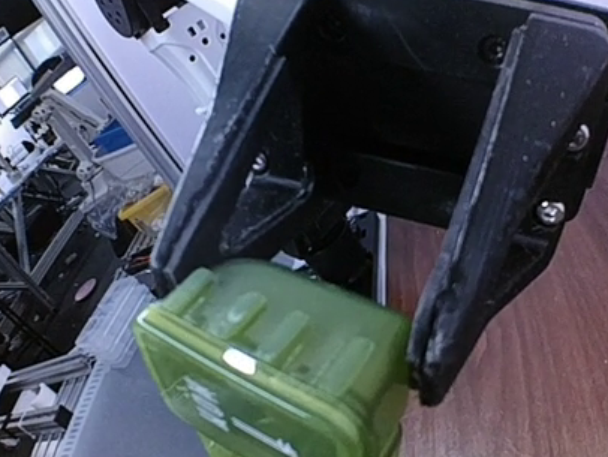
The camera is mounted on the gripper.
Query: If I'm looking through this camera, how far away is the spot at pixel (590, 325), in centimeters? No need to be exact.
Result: 36
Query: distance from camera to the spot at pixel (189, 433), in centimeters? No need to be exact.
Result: 52
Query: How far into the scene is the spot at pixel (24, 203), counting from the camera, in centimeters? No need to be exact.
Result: 382
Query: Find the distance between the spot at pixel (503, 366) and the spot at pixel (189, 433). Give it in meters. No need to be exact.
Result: 0.34
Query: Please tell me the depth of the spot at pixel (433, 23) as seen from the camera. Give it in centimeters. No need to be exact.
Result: 11
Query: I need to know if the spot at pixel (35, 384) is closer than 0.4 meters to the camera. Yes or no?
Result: no
